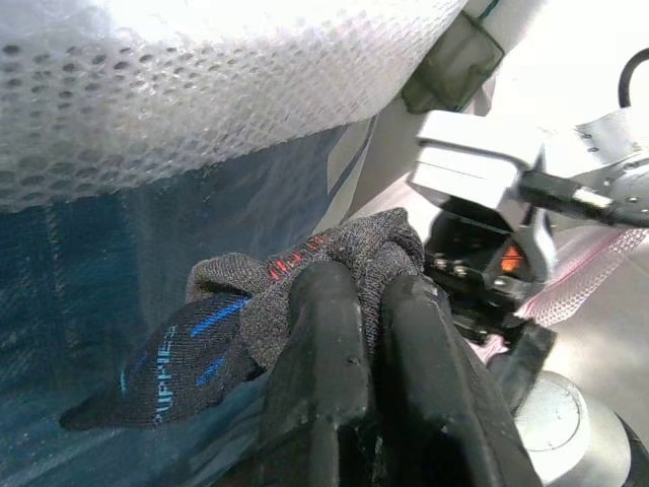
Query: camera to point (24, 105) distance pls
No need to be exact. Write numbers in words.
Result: Five inches
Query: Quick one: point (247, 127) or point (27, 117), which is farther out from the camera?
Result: Point (247, 127)
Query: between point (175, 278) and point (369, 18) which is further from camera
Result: Point (175, 278)
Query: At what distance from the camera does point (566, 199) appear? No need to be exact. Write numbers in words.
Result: Five inches
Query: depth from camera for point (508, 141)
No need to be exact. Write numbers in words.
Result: Five inches
